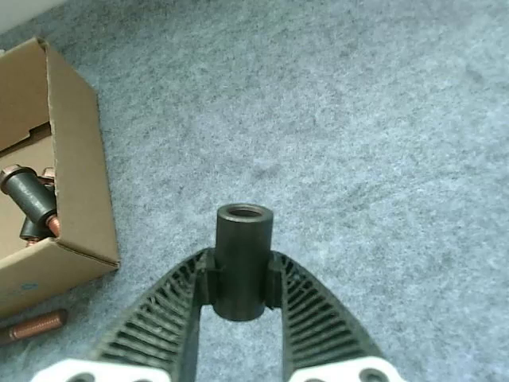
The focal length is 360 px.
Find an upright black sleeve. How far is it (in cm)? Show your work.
Position in the image: (244, 230)
Edge pixels: (239, 321), (245, 203)
Apparent size = sqrt((245 - 239)^2 + (321 - 203)^2) = 118 px
Actual size ≈ 3.8 cm
Depth = focal length * actual size / apparent size = 360 * 3.8 / 118 = 11.6 cm
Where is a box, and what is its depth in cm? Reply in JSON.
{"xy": [76, 159], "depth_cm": 20.9}
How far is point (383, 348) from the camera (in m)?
0.155
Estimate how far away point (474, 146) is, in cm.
18.1
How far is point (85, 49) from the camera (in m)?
0.304
